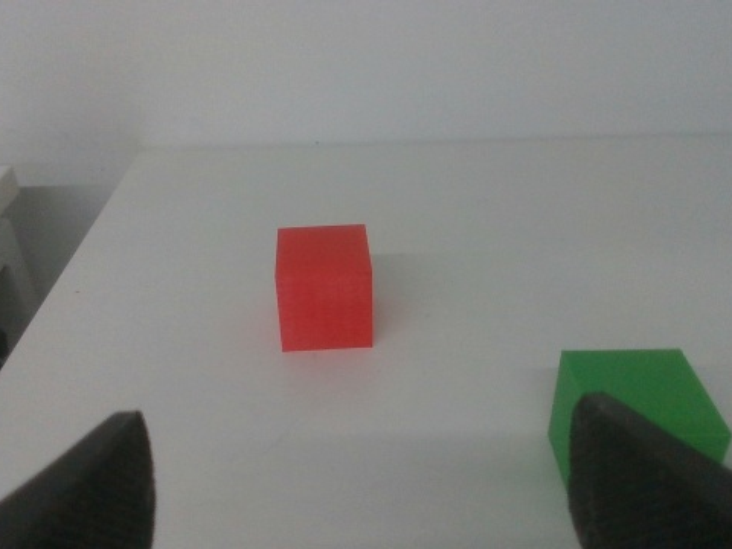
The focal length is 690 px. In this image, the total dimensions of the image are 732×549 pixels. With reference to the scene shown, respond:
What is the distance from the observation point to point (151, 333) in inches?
15.89

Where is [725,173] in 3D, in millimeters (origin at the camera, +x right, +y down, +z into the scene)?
(293, -83, 578)

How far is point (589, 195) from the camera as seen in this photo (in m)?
0.547

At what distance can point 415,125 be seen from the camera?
62.9cm

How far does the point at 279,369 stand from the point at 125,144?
365 millimetres

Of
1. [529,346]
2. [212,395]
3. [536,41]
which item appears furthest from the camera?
[536,41]

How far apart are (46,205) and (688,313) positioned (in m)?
0.572

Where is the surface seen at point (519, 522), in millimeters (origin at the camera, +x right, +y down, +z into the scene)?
(63, 102, 287)

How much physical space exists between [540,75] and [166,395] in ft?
1.400

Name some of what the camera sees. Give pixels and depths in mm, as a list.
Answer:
- green cube [647,378]: 294 mm
- red cube [324,287]: 356 mm

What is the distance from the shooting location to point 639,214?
0.519 metres

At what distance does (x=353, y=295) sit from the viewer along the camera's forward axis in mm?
362

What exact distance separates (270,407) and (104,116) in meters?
0.399

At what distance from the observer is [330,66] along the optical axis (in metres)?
0.604

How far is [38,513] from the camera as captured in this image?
83 millimetres

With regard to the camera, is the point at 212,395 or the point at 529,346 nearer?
the point at 212,395

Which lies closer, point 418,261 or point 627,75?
point 418,261

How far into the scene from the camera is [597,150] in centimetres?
62.8
